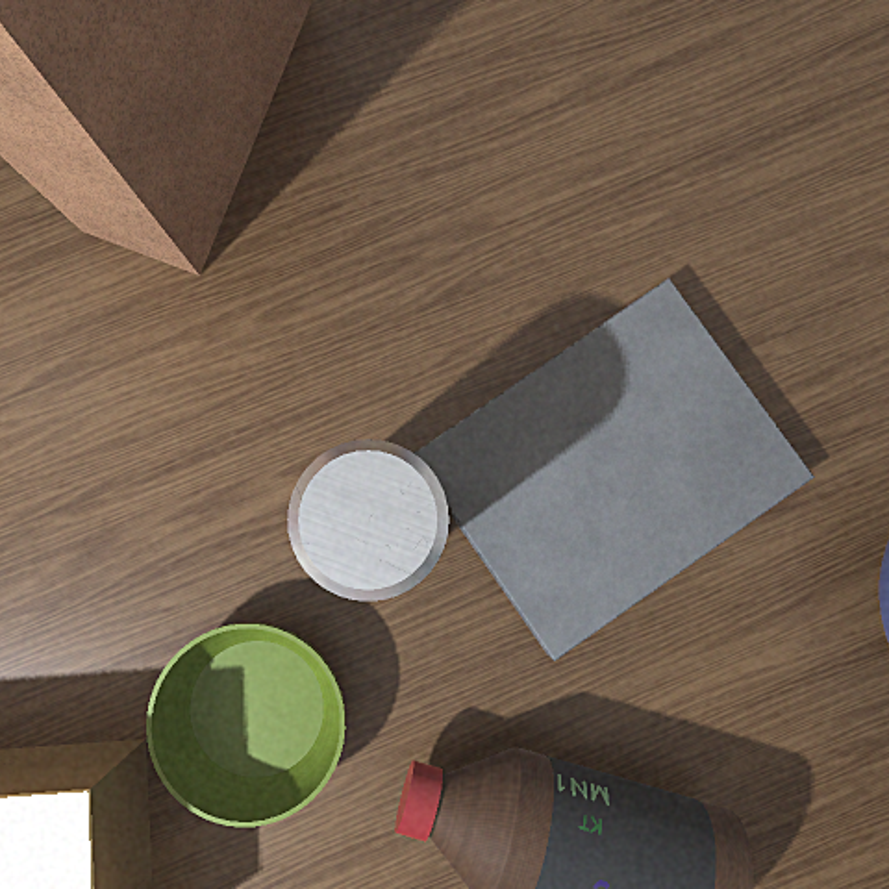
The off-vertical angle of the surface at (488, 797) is 41 deg.
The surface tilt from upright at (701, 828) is 35 deg.
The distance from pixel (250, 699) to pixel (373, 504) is 16.9cm.
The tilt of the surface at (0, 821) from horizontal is 0 deg.
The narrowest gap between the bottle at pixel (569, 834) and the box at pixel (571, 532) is 4.0cm.
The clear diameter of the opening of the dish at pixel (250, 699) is 8.1cm.
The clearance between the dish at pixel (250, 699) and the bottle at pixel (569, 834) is 3.1cm.
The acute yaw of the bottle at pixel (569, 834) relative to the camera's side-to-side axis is 16 deg.
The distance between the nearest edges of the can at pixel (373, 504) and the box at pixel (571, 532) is 0.4cm.
